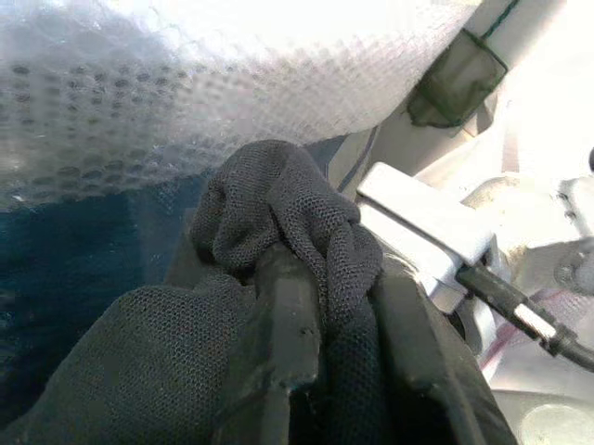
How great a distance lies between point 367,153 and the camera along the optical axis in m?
0.424

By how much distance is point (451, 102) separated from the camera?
1.445ft

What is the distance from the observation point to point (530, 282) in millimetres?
180

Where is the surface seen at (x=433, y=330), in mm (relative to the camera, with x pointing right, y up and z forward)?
(22, -18, 62)

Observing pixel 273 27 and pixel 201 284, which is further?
pixel 273 27

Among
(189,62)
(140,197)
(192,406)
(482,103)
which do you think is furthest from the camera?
(482,103)

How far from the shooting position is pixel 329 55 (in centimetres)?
19.7

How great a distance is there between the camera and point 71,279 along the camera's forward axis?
0.204 m

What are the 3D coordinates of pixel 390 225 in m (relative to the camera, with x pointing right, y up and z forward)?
(0.028, -0.001, 0.115)

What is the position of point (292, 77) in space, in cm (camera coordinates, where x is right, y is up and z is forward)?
(-0.3, 7.5, 19.3)

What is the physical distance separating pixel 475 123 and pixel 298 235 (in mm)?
417

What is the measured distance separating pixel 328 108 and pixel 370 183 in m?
0.141

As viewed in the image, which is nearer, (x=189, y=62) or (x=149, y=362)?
(x=149, y=362)

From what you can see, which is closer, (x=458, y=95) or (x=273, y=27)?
(x=273, y=27)

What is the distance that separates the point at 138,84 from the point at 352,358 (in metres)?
0.129

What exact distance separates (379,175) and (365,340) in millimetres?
70

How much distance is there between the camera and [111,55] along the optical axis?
0.412 feet

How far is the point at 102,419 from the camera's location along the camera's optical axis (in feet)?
0.241

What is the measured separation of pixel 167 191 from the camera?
0.207m

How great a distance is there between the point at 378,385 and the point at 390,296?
1.6cm

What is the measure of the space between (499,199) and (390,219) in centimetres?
9.2

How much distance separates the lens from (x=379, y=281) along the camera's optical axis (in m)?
0.076

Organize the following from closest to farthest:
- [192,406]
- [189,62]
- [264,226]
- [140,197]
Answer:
[192,406] < [264,226] < [189,62] < [140,197]
